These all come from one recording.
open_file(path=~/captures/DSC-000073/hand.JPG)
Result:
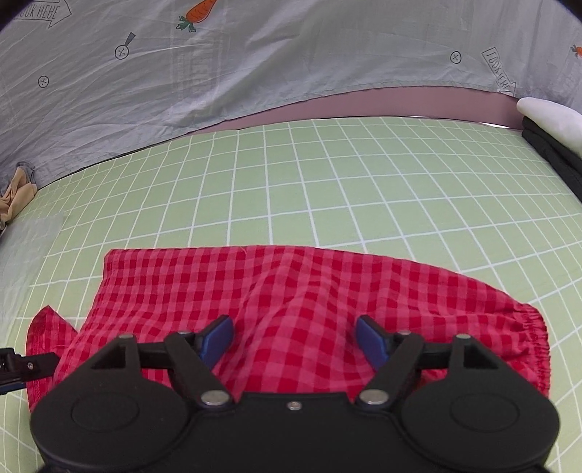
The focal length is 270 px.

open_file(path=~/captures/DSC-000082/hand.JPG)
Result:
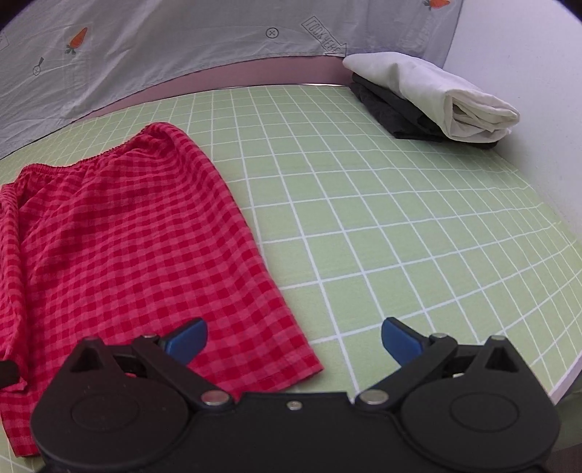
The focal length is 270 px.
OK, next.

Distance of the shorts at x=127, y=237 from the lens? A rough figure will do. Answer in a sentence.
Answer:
From the look of it, the shorts at x=127, y=237 are 215 mm from the camera.
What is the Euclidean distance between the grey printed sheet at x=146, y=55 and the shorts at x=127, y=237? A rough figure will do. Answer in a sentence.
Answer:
As the crow flies, the grey printed sheet at x=146, y=55 to the shorts at x=127, y=237 is 469 mm.
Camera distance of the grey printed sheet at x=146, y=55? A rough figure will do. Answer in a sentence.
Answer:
The range from the camera to the grey printed sheet at x=146, y=55 is 386 mm.
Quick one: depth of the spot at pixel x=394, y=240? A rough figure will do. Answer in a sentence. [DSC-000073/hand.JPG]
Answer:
The z-distance from the camera to the spot at pixel x=394, y=240 is 220 mm.
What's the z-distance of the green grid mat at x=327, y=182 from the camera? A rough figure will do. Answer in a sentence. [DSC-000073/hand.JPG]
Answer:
The distance from the camera to the green grid mat at x=327, y=182 is 277 mm.
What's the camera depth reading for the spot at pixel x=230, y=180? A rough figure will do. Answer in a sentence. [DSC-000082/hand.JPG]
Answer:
The spot at pixel x=230, y=180 is at a depth of 281 mm.
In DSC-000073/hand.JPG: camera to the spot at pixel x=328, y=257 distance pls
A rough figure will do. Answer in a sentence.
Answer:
The spot at pixel x=328, y=257 has a depth from the camera of 190 mm.
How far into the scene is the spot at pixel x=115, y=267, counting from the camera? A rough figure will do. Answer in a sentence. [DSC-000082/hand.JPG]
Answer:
Relative to the camera, the spot at pixel x=115, y=267 sits at a depth of 194 mm.
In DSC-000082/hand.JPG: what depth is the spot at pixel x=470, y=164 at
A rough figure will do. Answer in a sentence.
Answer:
The spot at pixel x=470, y=164 has a depth from the camera of 375 mm.
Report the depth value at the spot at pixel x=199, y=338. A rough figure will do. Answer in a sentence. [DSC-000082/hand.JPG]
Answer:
The spot at pixel x=199, y=338 appears at a camera distance of 114 mm.
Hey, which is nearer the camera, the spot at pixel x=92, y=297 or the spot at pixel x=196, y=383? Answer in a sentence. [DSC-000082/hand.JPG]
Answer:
Of the spot at pixel x=92, y=297 and the spot at pixel x=196, y=383, the one in front from the camera's view is the spot at pixel x=196, y=383.
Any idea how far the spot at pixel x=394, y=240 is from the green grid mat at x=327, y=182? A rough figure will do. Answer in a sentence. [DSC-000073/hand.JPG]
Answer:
The Euclidean distance from the spot at pixel x=394, y=240 to the green grid mat at x=327, y=182 measures 99 mm.
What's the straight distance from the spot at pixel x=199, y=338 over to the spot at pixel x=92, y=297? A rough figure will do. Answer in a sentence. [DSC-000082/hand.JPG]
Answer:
The estimated distance from the spot at pixel x=92, y=297 to the spot at pixel x=199, y=338 is 138 mm.
